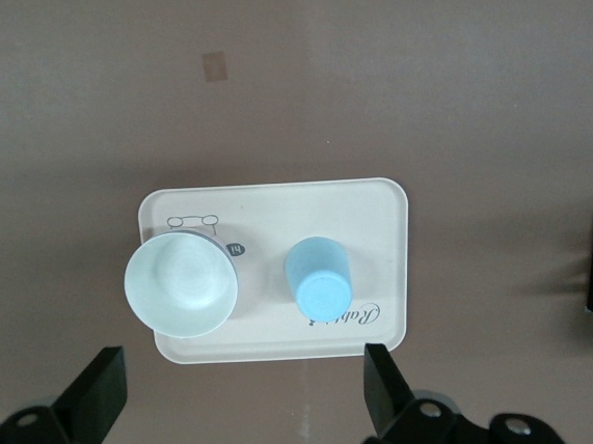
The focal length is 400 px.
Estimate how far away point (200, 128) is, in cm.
44.6
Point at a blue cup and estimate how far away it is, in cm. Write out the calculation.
Position in the image: (321, 279)
Edge pixels: (290, 284), (348, 274)
Size in pixels = sqrt((348 - 290)**2 + (284 - 274)**2) = 59 px
Real size ~ 5.9 cm
Distance from the camera = focal length * real size / size in pixels = 400 * 5.9 / 59 = 40.0 cm
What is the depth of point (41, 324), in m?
0.498
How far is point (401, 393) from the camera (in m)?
0.115
